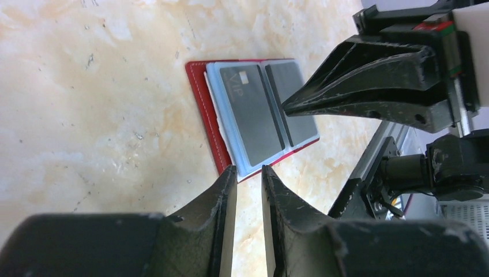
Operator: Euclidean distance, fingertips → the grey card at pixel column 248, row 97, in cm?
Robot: 9.1 centimeters
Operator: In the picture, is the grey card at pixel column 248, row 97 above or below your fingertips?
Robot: above
